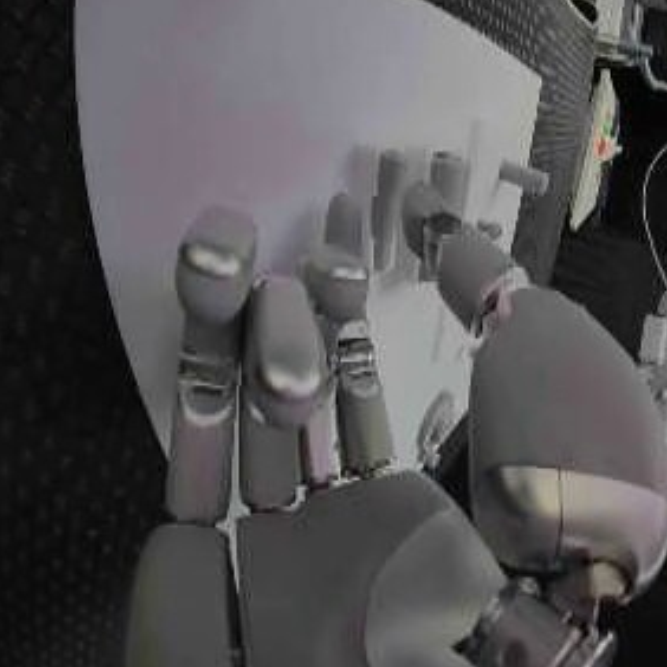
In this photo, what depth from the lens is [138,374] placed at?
0.112 m

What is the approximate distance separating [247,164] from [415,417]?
241mm

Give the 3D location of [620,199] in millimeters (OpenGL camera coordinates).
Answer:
(2136, 772, -1612)

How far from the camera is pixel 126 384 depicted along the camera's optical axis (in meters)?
0.114

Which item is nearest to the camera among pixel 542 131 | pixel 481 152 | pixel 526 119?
pixel 481 152

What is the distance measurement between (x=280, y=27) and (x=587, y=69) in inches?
24.17

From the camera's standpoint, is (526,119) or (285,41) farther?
(526,119)

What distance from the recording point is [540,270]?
1.676ft

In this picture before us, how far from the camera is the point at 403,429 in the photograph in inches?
11.02

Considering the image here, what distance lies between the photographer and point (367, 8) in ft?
0.353

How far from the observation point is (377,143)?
0.142 metres

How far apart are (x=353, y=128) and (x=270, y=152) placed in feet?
0.140

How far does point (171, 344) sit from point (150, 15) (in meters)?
0.092

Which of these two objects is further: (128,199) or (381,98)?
(381,98)

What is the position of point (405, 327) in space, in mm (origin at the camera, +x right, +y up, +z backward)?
(50, 3, -216)

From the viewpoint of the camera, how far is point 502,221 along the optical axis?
278mm

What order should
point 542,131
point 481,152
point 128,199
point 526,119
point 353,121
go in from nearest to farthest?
point 128,199 < point 353,121 < point 481,152 < point 526,119 < point 542,131

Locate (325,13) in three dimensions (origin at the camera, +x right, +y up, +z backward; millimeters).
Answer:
(-8, 101, -99)

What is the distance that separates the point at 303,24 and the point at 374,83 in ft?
0.145

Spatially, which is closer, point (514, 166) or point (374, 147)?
point (374, 147)

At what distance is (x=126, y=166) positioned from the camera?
0.084m

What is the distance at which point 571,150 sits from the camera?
1.371 ft

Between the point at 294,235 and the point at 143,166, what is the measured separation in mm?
67
